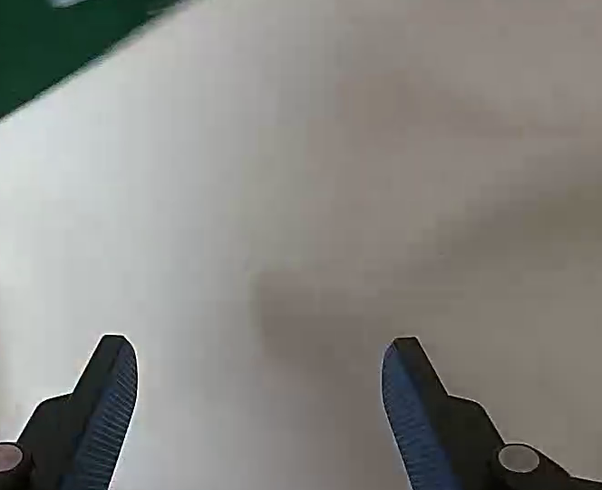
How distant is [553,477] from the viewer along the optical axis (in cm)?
7.3

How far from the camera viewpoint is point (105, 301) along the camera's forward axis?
0.528 ft

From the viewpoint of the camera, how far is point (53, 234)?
0.17 meters

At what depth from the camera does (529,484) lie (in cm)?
7.2

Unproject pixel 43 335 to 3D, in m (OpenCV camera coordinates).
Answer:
(-0.086, 0.032, 0.171)

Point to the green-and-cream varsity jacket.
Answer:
(444,151)

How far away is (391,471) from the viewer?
0.14m

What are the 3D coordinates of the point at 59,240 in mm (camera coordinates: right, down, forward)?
(-78, -1, 167)

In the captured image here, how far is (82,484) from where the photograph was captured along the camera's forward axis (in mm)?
80

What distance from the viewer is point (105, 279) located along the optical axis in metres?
0.16

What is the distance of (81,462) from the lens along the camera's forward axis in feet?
0.27
